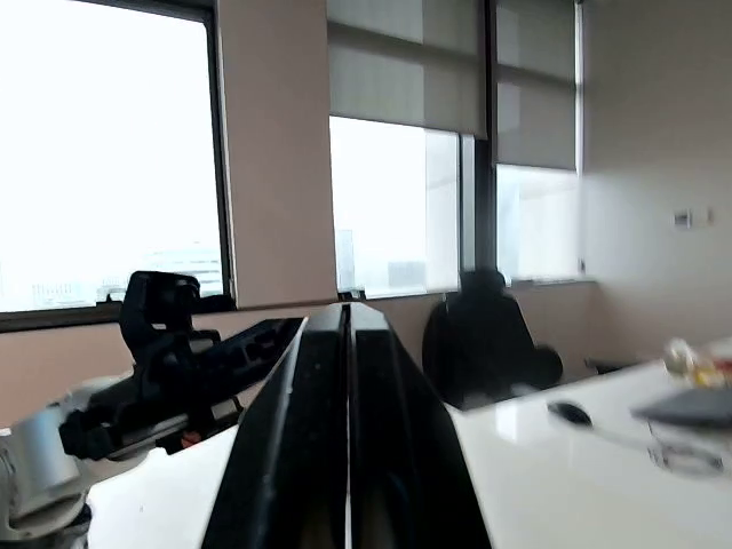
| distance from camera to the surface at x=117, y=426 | 19 centimetres. |
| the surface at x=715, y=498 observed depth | 53 centimetres. |
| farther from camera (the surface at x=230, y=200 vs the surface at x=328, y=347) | The surface at x=230, y=200. |
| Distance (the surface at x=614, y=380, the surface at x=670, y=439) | 37 centimetres. |
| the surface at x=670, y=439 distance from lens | 71 centimetres. |
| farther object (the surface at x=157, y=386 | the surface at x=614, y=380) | The surface at x=614, y=380. |
